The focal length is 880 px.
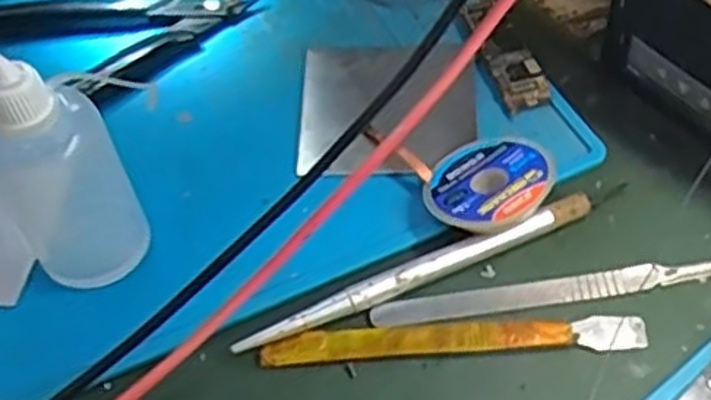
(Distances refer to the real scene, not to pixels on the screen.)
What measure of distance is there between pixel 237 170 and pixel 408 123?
4.81 inches

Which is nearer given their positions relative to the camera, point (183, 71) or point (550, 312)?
point (550, 312)

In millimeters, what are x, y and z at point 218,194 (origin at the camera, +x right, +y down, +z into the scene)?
(-51, -2, 346)

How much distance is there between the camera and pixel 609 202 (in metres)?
0.307

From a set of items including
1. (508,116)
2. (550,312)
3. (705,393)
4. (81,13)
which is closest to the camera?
(705,393)

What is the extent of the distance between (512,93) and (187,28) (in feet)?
0.445

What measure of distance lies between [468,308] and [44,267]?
0.141m

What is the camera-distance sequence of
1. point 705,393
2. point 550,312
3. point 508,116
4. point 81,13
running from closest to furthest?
point 705,393, point 550,312, point 508,116, point 81,13

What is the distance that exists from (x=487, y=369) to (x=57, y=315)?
5.48 inches

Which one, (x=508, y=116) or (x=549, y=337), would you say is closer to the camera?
(x=549, y=337)

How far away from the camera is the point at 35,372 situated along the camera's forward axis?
28.4 centimetres

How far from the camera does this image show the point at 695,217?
0.985ft

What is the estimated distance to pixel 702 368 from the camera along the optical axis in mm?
260

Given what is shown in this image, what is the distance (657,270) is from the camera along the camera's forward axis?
0.286 metres

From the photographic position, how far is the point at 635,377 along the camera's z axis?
0.869ft

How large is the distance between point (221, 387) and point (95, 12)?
0.588ft

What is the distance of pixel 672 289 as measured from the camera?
0.283m

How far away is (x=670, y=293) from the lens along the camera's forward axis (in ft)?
0.928

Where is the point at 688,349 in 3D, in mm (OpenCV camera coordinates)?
(106, 47, 268)

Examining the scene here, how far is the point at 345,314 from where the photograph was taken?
0.939 feet

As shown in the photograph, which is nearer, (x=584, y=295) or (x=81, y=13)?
(x=584, y=295)

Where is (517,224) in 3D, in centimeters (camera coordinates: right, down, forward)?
(5.5, 0.8, 29.4)
